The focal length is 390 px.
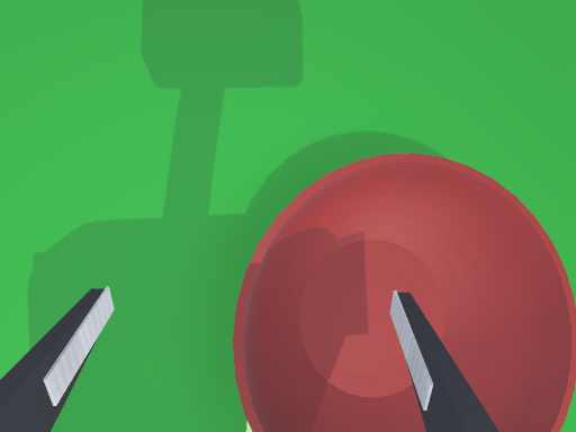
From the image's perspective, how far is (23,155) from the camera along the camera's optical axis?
148mm

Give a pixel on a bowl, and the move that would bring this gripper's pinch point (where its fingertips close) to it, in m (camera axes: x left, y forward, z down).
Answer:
(424, 249), offset (-0.069, 0.046, -0.011)

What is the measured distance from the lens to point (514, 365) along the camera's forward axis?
0.488 ft

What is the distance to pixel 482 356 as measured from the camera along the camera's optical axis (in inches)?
6.18

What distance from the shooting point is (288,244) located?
0.464 feet

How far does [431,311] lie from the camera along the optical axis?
0.166 metres

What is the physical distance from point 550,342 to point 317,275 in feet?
0.286

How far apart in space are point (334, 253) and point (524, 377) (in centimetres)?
8.3

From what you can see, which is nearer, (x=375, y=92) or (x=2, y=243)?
(x=2, y=243)

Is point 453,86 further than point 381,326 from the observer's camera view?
Yes

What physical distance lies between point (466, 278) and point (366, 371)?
0.057 m

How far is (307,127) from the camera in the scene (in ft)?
0.555

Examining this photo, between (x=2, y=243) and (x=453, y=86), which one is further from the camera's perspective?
(x=453, y=86)

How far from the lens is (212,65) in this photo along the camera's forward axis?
0.540ft

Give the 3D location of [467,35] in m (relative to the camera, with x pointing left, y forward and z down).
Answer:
(-0.086, 0.188, -0.087)

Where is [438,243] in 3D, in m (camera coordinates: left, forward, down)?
(-0.063, 0.163, 0.011)

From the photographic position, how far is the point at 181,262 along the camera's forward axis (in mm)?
154

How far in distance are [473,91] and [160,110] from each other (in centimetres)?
14.3
